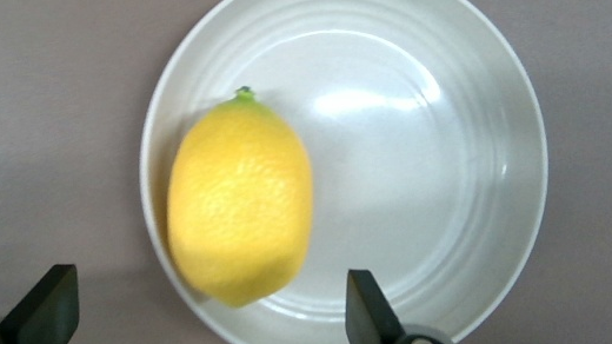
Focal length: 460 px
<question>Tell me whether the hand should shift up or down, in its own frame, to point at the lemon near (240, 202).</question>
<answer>up</answer>
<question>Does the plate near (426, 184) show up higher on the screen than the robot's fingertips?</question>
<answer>yes</answer>
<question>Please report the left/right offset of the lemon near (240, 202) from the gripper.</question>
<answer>1.0 cm to the right</answer>
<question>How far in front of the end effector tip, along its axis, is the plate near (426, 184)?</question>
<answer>7.5 cm</answer>
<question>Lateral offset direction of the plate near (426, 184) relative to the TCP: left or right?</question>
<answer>right</answer>
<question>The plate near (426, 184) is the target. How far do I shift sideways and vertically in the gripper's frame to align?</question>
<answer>10.7 cm to the right and 2.1 cm up</answer>
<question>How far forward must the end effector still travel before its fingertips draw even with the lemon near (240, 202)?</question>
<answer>1.2 cm</answer>
